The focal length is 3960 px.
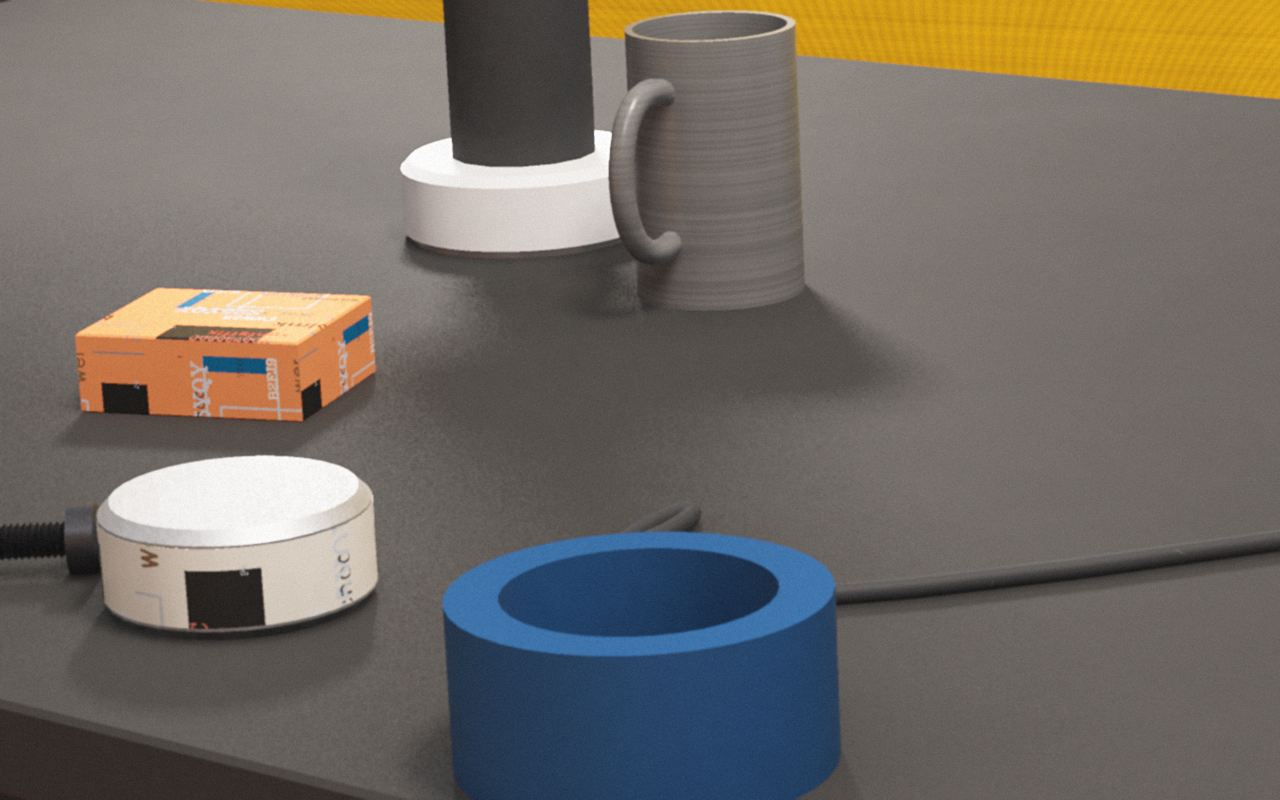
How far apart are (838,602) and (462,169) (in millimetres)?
515

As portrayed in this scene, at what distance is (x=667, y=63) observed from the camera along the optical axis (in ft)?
5.036

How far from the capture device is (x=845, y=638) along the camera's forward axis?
1.169m

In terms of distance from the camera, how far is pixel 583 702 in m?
1.022

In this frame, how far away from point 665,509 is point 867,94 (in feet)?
2.345

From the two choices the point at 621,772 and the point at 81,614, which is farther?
the point at 81,614

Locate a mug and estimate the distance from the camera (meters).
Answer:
(710, 160), 1.540 meters

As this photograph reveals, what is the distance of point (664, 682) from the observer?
101.8 cm

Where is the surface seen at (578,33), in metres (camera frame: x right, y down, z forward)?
(-0.026, -0.154, 1.665)

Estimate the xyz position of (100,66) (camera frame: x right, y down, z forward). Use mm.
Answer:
(-291, -180, 2136)

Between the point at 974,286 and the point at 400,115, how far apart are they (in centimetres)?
47.6

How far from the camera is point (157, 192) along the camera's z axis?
1818mm

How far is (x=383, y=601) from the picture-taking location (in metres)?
1.223

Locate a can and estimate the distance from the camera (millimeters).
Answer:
(237,548), 1182 millimeters

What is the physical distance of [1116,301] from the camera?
1.540 metres

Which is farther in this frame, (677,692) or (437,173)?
(437,173)

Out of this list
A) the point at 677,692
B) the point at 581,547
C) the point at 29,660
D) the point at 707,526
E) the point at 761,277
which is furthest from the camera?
the point at 761,277

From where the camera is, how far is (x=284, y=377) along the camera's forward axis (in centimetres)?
142.2

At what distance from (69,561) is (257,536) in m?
0.096
